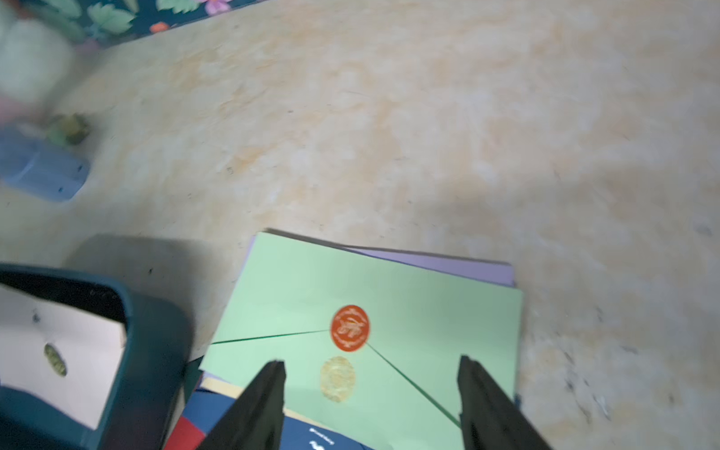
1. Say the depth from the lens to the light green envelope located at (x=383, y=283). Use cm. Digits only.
23
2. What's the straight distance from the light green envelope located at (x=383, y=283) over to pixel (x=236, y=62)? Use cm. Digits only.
35
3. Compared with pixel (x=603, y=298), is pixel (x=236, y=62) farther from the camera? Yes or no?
yes
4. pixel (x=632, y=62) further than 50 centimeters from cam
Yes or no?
no
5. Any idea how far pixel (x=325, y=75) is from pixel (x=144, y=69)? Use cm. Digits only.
34
